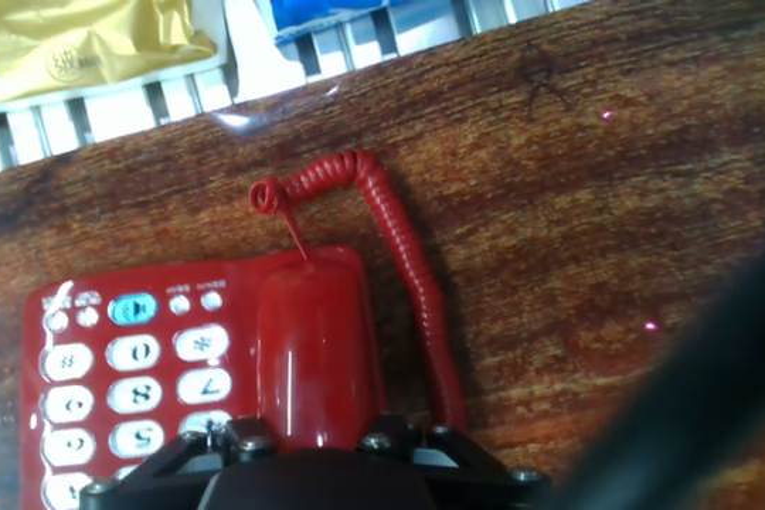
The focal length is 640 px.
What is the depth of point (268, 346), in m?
0.27
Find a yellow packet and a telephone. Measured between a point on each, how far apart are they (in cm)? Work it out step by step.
Yellow packet: at (3, 51), depth: about 29.2 cm
Telephone: at (170, 347), depth: about 28.3 cm
Difference across the image: about 15.4 cm
Depth difference = 29.2 - 28.3 = 0.9 cm
Total distance = sqrt(difference across the image^2 + depth difference^2) = sqrt(15.4^2 + 0.9^2) = 15.4 cm
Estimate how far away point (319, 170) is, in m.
0.31
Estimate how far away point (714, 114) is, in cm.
31.3
